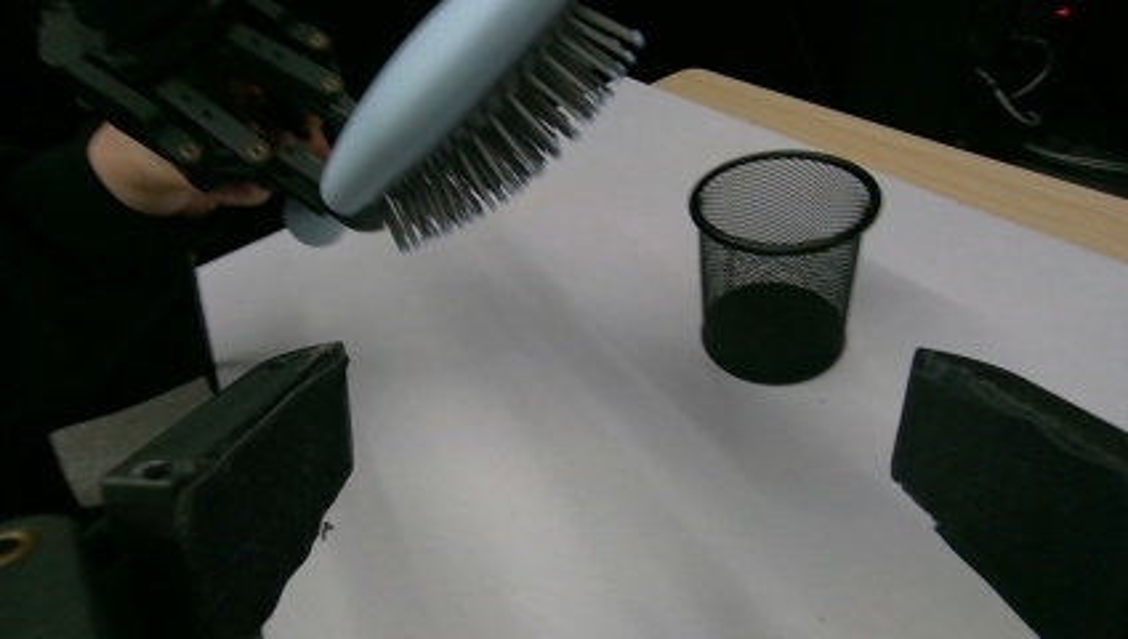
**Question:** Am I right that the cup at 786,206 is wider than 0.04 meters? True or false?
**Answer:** True

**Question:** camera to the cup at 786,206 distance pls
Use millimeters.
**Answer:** 330 millimeters

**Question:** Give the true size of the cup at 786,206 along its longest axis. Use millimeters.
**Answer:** 124 millimeters

